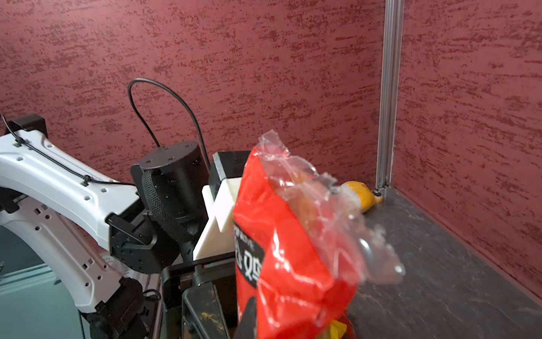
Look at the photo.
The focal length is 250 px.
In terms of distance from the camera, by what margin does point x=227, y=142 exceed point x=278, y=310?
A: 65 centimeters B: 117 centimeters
A
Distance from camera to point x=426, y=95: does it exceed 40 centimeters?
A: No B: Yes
B
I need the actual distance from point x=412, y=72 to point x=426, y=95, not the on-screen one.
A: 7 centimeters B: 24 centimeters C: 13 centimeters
A
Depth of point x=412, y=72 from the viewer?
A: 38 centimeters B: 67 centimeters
B
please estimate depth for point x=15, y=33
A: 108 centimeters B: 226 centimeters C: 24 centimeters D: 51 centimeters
D
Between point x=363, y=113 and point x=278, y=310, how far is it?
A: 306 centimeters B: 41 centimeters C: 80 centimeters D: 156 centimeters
C
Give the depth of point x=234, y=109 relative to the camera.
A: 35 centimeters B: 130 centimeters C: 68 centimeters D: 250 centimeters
C
